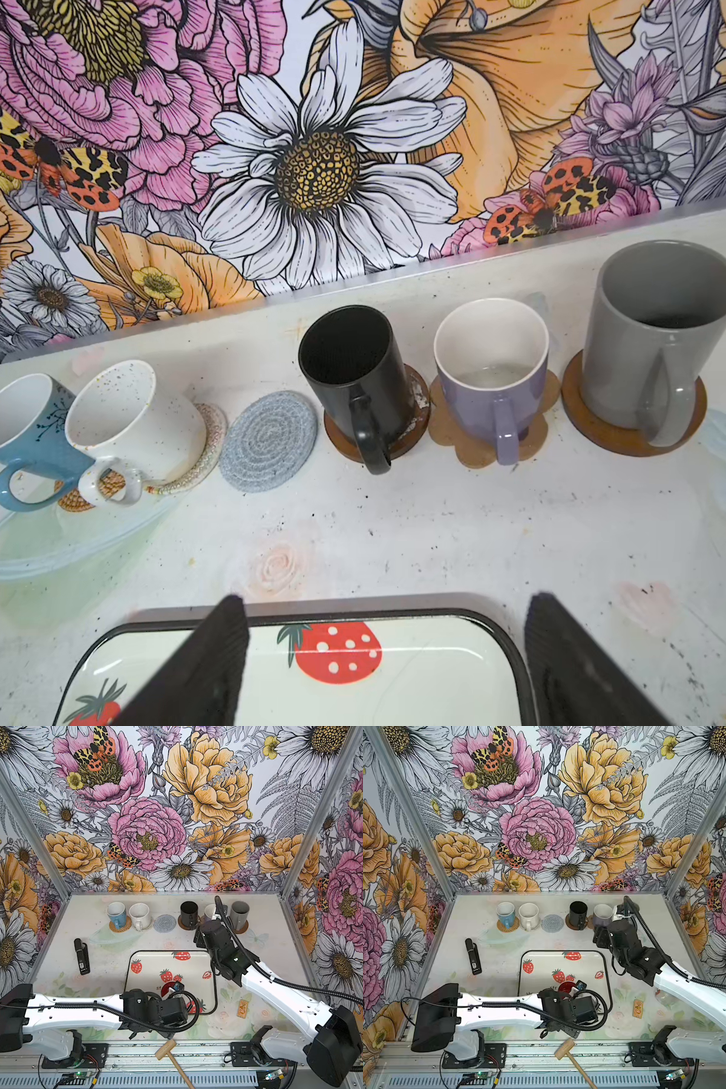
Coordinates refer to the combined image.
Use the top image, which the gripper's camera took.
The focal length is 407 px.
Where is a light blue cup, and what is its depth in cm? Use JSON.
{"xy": [30, 433], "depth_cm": 36.9}
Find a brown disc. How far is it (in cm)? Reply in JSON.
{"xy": [341, 445], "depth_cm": 39.5}
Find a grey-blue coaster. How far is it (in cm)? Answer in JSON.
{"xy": [268, 440], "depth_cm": 42.6}
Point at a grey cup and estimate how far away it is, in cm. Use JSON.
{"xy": [660, 339], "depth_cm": 25.0}
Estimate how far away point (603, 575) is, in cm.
29.3
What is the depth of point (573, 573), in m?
0.30
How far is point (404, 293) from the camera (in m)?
0.51
